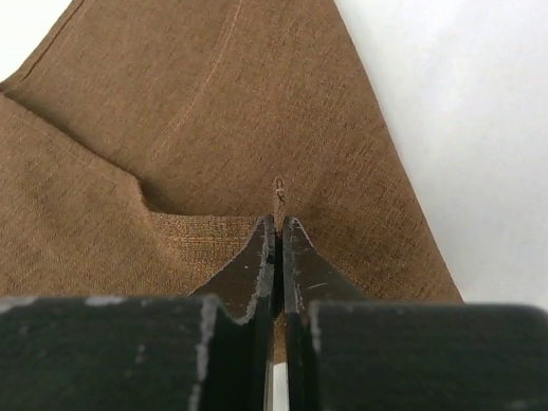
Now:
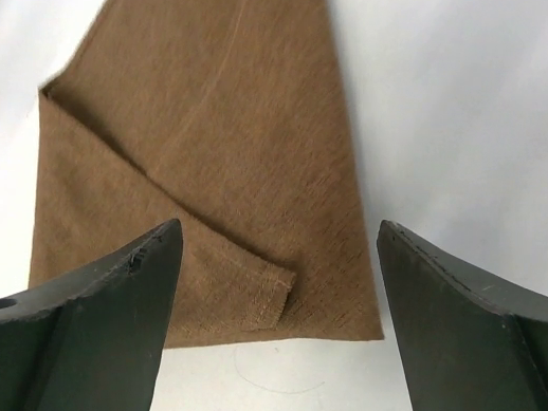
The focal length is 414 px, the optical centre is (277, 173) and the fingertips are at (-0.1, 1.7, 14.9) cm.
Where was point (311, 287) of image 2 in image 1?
[374, 264]
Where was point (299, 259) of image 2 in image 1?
[350, 237]
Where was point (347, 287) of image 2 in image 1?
[417, 258]
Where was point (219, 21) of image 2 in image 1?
[206, 23]
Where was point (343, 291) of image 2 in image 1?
[414, 262]
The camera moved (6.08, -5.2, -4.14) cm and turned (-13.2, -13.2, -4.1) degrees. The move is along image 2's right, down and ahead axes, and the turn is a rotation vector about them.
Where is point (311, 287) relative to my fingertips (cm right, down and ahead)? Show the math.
Same point in image 1: (374, 264)
Lens distortion: small
With the camera's turn undone = (374, 264) rotated by (13.2, 13.2, 4.1) degrees = (475, 181)
Disparity in x = 475 - 311 = 164 px
Pixels from centre = 475 - 277 = 198 px
Depth = (focal length * move right - pixels from centre * move ahead) / disparity = (414 * 6.08 - 198 * (-4.14)) / 164 = (2517.12 - (-819.72)) / 164 = 3336.84 / 164 = 20.3 cm
Right of the camera = (x - centre x) * depth / focal length = (311 - 277) * 20.3 / 414 = 1.7 cm
Down from the camera = (y - centre y) * depth / focal length = (287 - 173) * 20.3 / 414 = 5.6 cm
Offset = (right, down, depth) - fingertips = (1.7, 5.6, 20.3) - (-0.1, 1.7, 14.9) = (1.8, 3.9, 5.4) cm
Would the fingertips close on that exact spot? no
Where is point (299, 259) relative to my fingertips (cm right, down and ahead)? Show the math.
Same point in image 1: (350, 237)
Lens distortion: small
With the camera's turn undone = (350, 237) rotated by (13.2, 13.2, 4.1) degrees = (452, 151)
Disparity in x = 452 - 299 = 153 px
Pixels from centre = 452 - 277 = 175 px
Depth = (focal length * move right - pixels from centre * move ahead) / disparity = (414 * 6.08 - 175 * (-4.14)) / 153 = (2517.12 - (-724.5)) / 153 = 3241.62 / 153 = 21.2 cm
Right of the camera = (x - centre x) * depth / focal length = (299 - 277) * 21.2 / 414 = 1.1 cm
Down from the camera = (y - centre y) * depth / focal length = (259 - 173) * 21.2 / 414 = 4.4 cm
Offset = (right, down, depth) - fingertips = (1.1, 4.4, 21.2) - (-0.1, 1.7, 14.9) = (1.2, 2.7, 6.3) cm
Would the fingertips close on that exact spot? no
